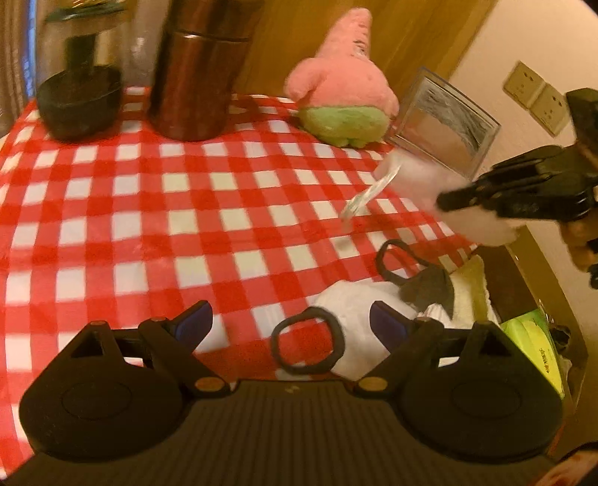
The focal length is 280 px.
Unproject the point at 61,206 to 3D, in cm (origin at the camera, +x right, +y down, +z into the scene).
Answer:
(-22.6, -3.1, 20.4)

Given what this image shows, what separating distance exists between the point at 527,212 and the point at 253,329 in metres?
0.230

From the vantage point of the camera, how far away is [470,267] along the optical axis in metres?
0.261

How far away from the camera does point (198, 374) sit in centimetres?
6.2

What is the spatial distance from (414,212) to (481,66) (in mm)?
457

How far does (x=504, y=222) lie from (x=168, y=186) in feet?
1.031

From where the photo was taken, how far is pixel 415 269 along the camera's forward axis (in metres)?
0.321

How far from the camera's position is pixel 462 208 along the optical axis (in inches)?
8.37

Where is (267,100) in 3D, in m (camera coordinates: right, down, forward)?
(-0.043, -0.241, 0.450)

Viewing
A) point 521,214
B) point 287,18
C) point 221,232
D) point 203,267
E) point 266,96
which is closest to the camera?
point 521,214

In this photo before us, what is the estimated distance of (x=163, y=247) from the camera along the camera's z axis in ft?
0.747

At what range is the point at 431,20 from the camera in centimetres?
39.4

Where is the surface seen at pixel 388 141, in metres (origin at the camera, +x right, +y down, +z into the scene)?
(0.190, -0.190, 0.507)

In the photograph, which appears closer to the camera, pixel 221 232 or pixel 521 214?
pixel 521 214

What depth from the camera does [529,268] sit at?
42.4 cm

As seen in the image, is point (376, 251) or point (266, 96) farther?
point (266, 96)

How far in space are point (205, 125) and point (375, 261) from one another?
0.264m

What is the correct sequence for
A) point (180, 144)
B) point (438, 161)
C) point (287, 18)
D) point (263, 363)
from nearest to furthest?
point (263, 363) < point (180, 144) < point (287, 18) < point (438, 161)

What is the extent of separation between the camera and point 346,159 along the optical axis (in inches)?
16.38

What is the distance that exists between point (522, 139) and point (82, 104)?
29.62 inches

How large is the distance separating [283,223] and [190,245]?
0.102 m

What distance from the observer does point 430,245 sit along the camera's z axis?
1.192 feet

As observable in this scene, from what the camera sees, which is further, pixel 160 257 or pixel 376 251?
pixel 376 251
